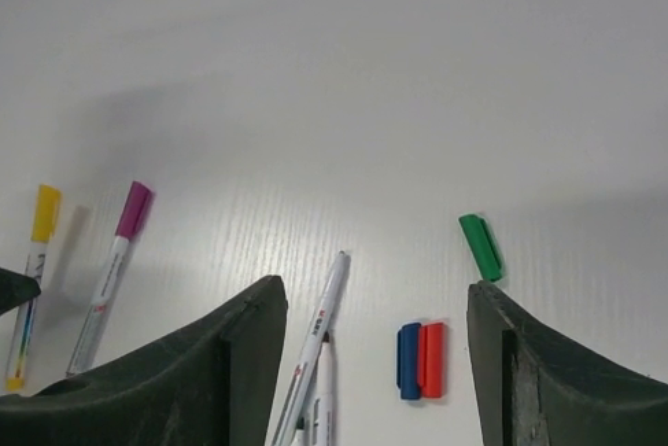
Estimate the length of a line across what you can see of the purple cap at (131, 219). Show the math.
Real size ≈ 4.0 cm
Edges: (125, 238), (144, 185)
Apparent size = √((144 − 125)² + (238 − 185)²) = 56 px
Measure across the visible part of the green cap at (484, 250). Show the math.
Real size ≈ 4.1 cm
Edges: (469, 214), (497, 280)
Apparent size = √((497 − 469)² + (280 − 214)²) = 72 px
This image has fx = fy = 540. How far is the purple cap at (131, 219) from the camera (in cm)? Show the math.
Distance from the camera = focal length × real size ÷ apparent size = 540 × 4.0 ÷ 56 = 38.6 cm
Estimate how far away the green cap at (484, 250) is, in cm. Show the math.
Distance from the camera = focal length × real size ÷ apparent size = 540 × 4.1 ÷ 72 = 30.8 cm
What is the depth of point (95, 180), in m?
0.404
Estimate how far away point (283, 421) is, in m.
0.308
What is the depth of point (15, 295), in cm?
34.9
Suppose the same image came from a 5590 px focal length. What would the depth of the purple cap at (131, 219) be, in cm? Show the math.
Distance from the camera = focal length × real size ÷ apparent size = 5590 × 4.0 ÷ 56 = 399.3 cm
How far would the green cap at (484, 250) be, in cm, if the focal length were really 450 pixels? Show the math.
Distance from the camera = focal length × real size ÷ apparent size = 450 × 4.1 ÷ 72 = 25.6 cm
